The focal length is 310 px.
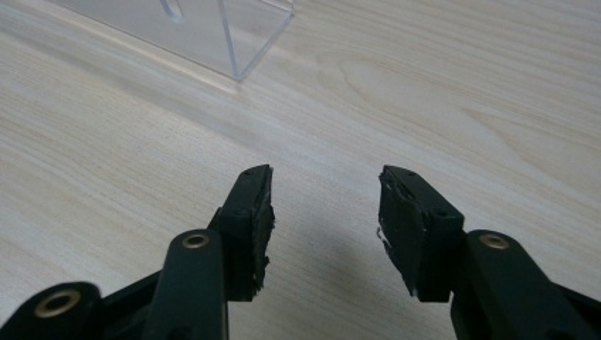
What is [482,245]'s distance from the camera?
6.5 cm

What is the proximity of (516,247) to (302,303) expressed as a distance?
3.21 inches

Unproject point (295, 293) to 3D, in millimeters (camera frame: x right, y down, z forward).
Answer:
(-2, 50, 124)

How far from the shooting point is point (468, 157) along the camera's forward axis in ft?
0.505

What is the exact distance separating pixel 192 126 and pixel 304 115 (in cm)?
5.7

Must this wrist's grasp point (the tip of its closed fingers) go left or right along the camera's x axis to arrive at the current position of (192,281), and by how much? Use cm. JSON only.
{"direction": "left", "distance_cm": 2.8}

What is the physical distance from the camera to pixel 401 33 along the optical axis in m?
0.191

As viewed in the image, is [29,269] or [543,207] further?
[543,207]

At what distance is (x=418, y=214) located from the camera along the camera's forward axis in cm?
7.2

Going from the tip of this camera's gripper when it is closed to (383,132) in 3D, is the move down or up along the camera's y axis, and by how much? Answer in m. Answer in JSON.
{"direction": "up", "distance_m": 0.026}

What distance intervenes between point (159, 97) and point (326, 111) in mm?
89

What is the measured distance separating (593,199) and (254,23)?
20.3cm

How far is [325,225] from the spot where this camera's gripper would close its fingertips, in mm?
30

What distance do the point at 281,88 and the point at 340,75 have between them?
3.5 cm

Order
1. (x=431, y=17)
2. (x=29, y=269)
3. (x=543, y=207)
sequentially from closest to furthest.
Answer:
(x=29, y=269), (x=543, y=207), (x=431, y=17)

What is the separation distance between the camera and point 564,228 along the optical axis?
0.140m

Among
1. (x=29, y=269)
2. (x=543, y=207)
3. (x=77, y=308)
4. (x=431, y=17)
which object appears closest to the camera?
(x=77, y=308)

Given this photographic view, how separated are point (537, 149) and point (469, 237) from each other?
0.415 ft

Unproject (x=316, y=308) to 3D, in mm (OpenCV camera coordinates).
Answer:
(7, 55, 122)

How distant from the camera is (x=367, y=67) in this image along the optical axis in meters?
0.178

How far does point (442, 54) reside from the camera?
185mm

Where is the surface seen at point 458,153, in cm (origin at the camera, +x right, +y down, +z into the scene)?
(8.0, -0.8, 15.5)

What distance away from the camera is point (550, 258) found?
134 mm

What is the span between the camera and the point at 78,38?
0.583 feet

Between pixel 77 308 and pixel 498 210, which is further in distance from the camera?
pixel 498 210

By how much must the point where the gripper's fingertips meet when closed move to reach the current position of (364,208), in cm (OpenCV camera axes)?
(2.1, 1.1, 2.8)

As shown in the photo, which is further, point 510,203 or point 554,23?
point 554,23
